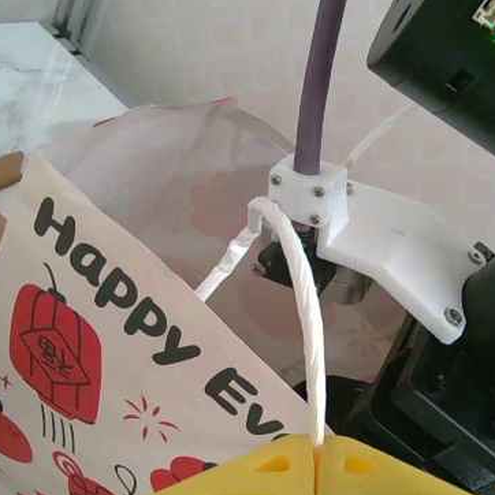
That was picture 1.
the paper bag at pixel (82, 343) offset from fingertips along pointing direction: 84 mm
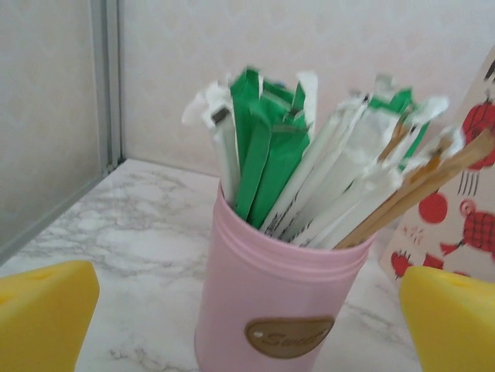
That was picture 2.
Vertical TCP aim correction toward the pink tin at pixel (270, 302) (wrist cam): Down
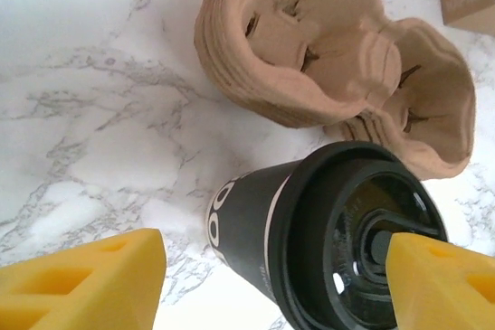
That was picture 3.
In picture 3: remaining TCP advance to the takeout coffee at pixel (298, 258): 24 mm
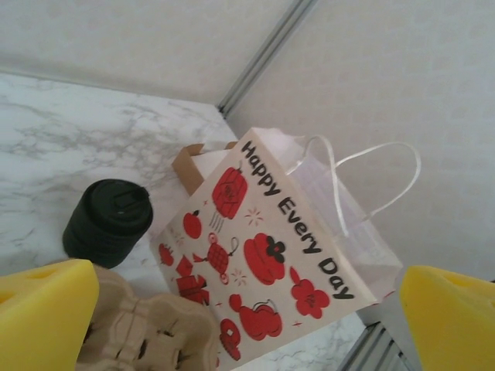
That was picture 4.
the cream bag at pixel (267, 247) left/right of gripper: Right
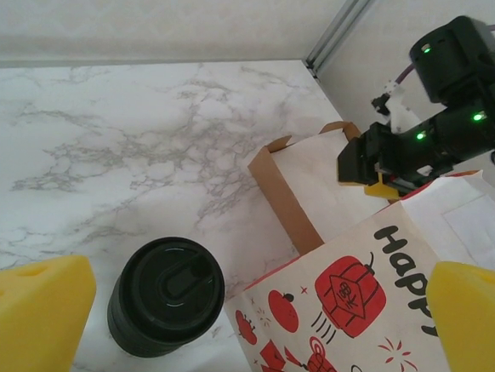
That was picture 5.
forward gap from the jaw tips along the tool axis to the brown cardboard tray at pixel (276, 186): 319 mm
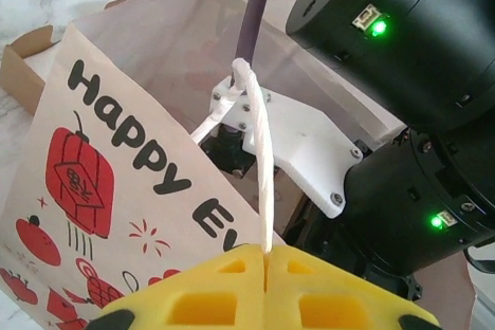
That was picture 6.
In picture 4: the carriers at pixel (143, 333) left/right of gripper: Left
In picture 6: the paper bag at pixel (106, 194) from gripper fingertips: 120 mm
